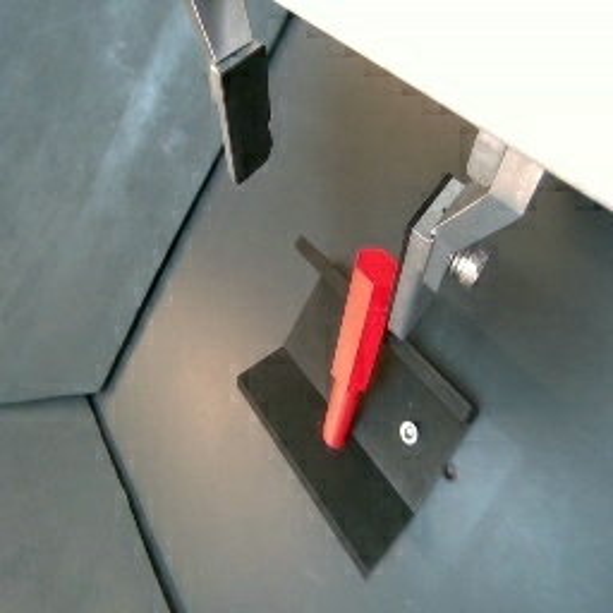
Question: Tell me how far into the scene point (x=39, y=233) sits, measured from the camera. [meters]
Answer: 0.336

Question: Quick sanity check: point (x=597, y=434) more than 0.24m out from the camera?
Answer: No.

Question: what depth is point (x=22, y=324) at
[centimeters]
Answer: 35.0

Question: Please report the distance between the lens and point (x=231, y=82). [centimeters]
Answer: 13.6

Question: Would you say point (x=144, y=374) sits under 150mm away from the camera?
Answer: No.

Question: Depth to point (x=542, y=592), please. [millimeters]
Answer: 184

